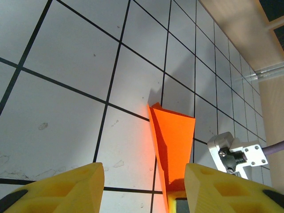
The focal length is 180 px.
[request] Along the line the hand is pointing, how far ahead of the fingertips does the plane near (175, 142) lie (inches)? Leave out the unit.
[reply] 6.1
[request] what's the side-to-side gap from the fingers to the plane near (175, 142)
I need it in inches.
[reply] right by 2.0
